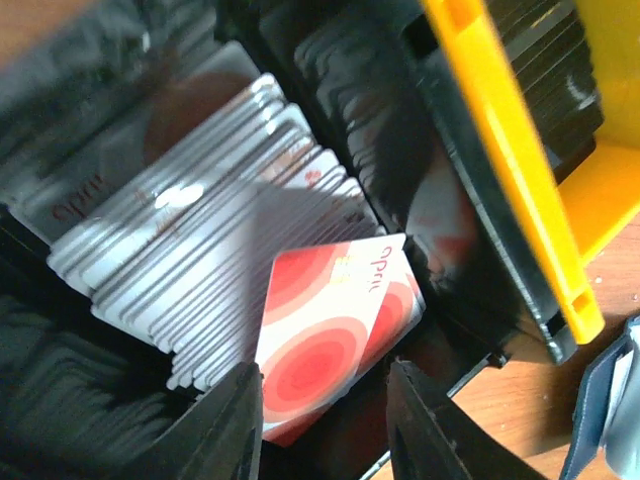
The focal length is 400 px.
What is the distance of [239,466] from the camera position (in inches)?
3.20

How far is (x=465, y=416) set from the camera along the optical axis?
6.5 centimetres

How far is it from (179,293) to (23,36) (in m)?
0.086

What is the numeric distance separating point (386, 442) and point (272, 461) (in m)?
0.048

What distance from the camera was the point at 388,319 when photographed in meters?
0.168

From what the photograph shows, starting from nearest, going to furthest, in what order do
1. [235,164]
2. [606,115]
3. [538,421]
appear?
[235,164] → [606,115] → [538,421]

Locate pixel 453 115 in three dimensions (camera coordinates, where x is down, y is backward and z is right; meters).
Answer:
(-0.026, -0.083, 0.028)

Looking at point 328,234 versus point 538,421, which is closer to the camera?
point 328,234

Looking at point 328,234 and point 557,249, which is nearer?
point 557,249

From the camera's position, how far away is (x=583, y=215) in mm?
179

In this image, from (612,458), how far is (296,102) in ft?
1.070

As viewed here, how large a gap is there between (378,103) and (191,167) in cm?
6.0

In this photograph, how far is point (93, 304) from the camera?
0.121 metres

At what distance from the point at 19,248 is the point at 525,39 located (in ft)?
0.627

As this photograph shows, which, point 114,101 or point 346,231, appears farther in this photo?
point 346,231

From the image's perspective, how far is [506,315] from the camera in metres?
0.125

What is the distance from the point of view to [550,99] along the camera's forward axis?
0.551 ft

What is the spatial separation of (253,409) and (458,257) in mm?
75

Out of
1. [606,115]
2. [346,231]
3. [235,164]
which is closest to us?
[235,164]

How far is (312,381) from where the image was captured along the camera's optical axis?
15.8 centimetres

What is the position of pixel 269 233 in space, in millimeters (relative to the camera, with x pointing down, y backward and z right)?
(-2, -134, -17)

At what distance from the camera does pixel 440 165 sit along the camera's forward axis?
95mm

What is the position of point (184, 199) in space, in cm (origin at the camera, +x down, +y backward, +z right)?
(-1.3, -12.3, -4.2)
